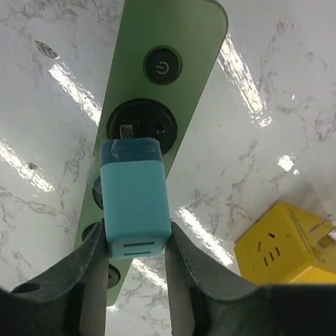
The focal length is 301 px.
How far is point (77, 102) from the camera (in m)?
0.179
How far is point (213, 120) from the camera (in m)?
0.185
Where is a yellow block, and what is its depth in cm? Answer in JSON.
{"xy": [301, 248], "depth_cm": 19.0}
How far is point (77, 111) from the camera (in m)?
0.182
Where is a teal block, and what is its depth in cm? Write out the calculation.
Pixel: (133, 191)
Opposite edges: (124, 138), (139, 257)
Apparent size = √((139 - 124)² + (257 - 138)²) = 120 px
True size ≈ 5.4 cm
Distance from the camera = focal length × true size / apparent size = 301 × 5.4 / 120 = 13.5 cm
